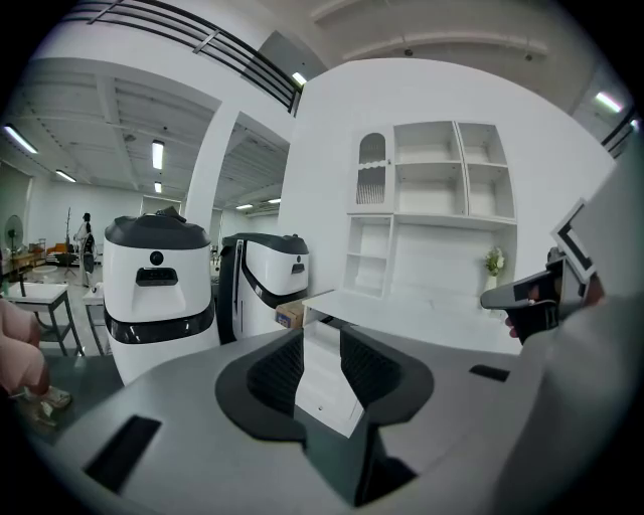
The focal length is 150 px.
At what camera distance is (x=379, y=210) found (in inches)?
32.60

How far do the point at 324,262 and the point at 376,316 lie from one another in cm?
81.3

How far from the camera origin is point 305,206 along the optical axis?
1.50m

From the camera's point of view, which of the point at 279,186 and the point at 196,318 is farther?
the point at 279,186

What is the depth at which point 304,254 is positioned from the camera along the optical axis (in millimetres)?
1178

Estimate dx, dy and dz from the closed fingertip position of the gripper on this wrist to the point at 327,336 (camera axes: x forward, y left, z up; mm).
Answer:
(587, -23, -344)

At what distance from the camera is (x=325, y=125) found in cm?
137.4

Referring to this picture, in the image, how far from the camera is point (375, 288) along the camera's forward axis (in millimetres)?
1074

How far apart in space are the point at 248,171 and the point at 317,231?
2792 mm

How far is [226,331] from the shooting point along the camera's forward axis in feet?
3.35

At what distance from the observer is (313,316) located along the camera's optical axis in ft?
2.45

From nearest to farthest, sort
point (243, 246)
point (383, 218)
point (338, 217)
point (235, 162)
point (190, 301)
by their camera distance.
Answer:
1. point (190, 301)
2. point (383, 218)
3. point (243, 246)
4. point (338, 217)
5. point (235, 162)

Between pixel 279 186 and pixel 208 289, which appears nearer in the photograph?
pixel 208 289

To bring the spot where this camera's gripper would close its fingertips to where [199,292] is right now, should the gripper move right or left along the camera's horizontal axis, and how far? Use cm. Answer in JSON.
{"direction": "left", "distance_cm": 54.5}

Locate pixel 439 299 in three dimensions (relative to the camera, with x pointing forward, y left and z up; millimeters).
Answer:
(825, -767, -283)

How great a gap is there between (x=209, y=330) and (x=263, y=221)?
18.185 feet

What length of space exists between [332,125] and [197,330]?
2.02 meters

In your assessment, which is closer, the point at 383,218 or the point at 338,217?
the point at 383,218

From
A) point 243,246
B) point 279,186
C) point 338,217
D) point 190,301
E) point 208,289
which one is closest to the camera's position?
point 190,301

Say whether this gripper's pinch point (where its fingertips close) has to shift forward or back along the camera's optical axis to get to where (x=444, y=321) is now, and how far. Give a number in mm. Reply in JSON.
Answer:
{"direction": "forward", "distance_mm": 423}

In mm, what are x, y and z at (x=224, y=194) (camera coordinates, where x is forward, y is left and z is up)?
(4469, 3282, 2096)

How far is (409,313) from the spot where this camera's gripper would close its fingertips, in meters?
0.69

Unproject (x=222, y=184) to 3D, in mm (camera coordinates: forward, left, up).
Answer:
(3620, 2774, 2020)

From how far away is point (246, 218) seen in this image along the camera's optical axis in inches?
241.41

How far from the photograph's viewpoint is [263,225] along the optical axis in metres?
5.58

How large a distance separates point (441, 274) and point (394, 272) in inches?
12.17

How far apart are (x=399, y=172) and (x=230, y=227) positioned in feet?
22.14
